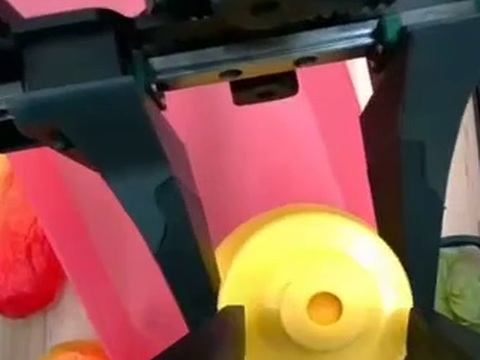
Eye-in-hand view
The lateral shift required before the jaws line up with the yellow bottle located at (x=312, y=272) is four millimetres to the left.
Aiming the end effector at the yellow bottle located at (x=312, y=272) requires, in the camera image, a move up.
